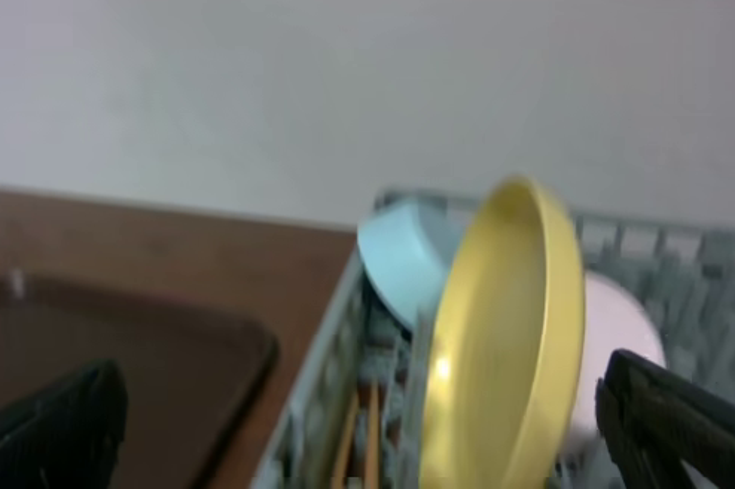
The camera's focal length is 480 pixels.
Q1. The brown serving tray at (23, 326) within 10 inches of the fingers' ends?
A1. No

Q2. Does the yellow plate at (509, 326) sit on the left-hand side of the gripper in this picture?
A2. No

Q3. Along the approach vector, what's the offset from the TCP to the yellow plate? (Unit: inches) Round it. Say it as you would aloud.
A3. Six inches

